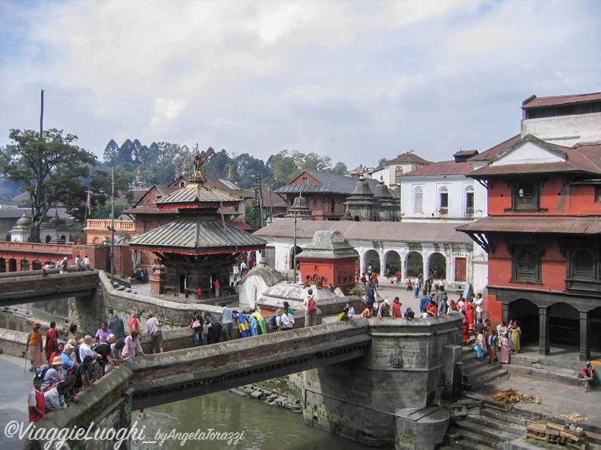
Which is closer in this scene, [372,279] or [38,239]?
[372,279]

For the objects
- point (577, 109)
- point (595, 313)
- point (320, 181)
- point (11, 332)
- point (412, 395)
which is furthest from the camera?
point (320, 181)

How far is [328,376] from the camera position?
18766mm

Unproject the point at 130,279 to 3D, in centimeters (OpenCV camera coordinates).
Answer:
(-1082, 344, 3466)

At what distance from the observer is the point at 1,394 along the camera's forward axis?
11477 mm

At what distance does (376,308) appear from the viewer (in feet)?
71.7

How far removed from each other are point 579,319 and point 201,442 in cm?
1489

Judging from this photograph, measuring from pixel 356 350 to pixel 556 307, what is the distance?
10.4m

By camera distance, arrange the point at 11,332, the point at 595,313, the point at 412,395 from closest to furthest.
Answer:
the point at 11,332, the point at 412,395, the point at 595,313

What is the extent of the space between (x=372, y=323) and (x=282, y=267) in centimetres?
2218

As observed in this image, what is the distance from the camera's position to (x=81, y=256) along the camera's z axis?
37094 millimetres

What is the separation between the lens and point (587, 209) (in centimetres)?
1988

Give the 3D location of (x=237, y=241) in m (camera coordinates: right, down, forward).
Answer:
(-2.88, 0.77, 24.75)

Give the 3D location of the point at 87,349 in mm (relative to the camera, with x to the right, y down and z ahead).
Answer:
(-4174, 2435, 10664)

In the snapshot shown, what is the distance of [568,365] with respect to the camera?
19.3 metres

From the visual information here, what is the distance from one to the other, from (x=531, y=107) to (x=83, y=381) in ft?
84.5

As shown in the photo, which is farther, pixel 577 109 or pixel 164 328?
pixel 577 109

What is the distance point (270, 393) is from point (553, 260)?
39.1ft

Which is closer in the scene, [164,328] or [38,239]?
[164,328]

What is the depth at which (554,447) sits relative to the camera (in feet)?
47.4

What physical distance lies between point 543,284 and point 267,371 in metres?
11.9

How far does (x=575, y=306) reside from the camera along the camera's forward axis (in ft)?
64.5

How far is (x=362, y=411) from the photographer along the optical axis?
17.7m
